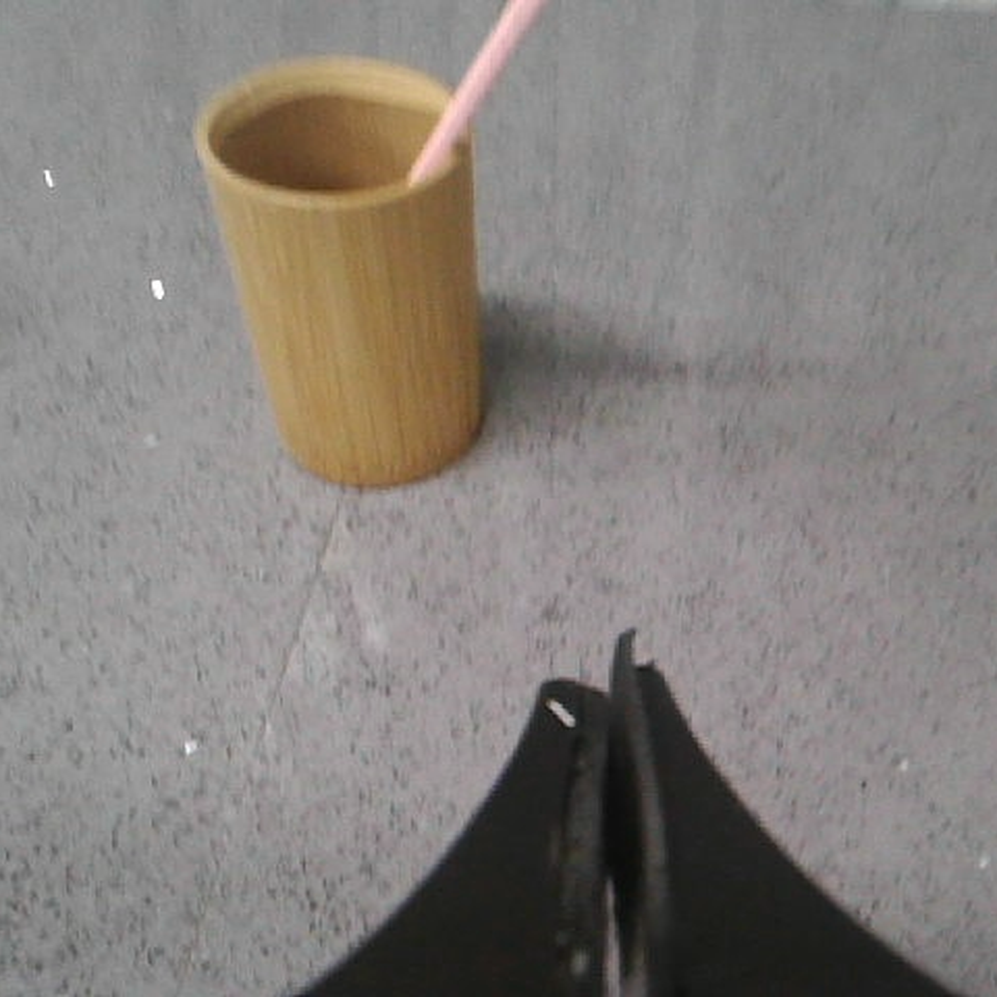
How far is the cup from where the picture was taken in centimetres? Answer in JSON.
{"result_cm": 30.2}
How wide is the cup where the fingers would close on it in centimetres? Answer in JSON.
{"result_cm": 7.7}
The length of the cup is what in centimetres? Answer in JSON.
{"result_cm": 14.6}
